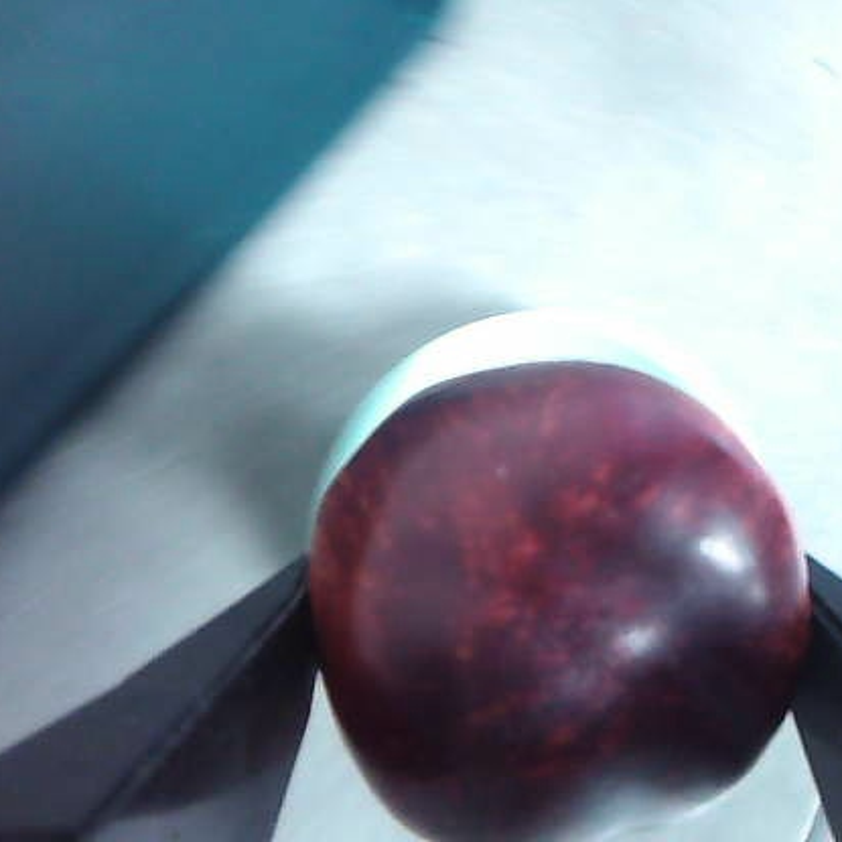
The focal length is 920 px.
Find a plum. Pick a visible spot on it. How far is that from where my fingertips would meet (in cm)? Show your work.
Where the fingertips would meet: at (560, 577), depth ≈ 12.3 cm
Plum: at (560, 599), depth ≈ 9.2 cm
Ahead = object depth − fingertip depth = 9.2 − 12.3 = -3.1 cm
Right of the fingertips ≈ 0.0 cm
Down from the fingertips ≈ -0.5 cm
Distance = √(ahead² + right² + down²) = √((-3.1)² + 0.0² + (-0.5)²) = 3.1 cm
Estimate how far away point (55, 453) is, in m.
0.263
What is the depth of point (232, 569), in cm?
26.9
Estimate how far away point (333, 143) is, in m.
0.314
